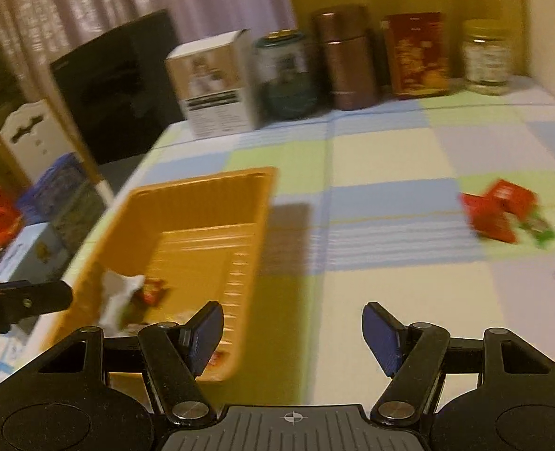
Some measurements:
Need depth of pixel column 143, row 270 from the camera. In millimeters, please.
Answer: 433 mm
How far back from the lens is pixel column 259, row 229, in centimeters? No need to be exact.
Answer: 34 cm
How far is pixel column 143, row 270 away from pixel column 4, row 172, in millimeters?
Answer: 1827 mm
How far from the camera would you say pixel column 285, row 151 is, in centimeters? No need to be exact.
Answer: 58 cm
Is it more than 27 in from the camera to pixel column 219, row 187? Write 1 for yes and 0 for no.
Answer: 0
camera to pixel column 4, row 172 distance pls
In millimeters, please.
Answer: 1551 mm
